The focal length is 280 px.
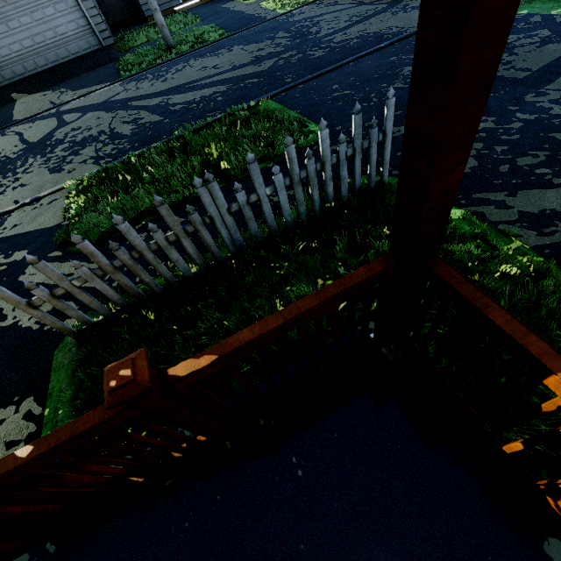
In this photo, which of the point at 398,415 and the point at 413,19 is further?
the point at 413,19

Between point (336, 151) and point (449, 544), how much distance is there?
434 cm

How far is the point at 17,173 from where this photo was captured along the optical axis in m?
7.01

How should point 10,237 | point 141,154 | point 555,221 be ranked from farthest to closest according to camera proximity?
point 141,154 > point 10,237 > point 555,221

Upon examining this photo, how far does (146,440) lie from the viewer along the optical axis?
1.27m

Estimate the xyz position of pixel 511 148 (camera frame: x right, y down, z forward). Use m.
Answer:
(2.78, -1.59, 3.38)

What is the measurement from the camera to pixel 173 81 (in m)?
8.79

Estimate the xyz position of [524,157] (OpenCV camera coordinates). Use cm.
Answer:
(281, -142, 323)

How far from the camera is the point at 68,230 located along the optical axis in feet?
15.2

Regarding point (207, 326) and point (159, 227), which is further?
point (159, 227)

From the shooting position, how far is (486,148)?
349 cm

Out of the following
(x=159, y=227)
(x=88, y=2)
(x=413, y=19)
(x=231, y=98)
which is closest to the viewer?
(x=159, y=227)

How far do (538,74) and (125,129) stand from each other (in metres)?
8.47

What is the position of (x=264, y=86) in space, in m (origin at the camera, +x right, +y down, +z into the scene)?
(-0.40, -4.78, 6.91)

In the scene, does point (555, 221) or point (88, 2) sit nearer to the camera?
point (555, 221)

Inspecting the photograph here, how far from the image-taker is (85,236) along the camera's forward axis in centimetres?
422

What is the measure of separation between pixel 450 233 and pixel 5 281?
19.0ft

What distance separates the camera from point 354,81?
5762 mm

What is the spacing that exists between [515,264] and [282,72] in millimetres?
7391

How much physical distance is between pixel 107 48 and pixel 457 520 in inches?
722

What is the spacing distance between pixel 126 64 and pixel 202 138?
9478mm

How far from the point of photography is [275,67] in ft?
24.6

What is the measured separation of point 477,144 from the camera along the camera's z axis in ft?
11.8
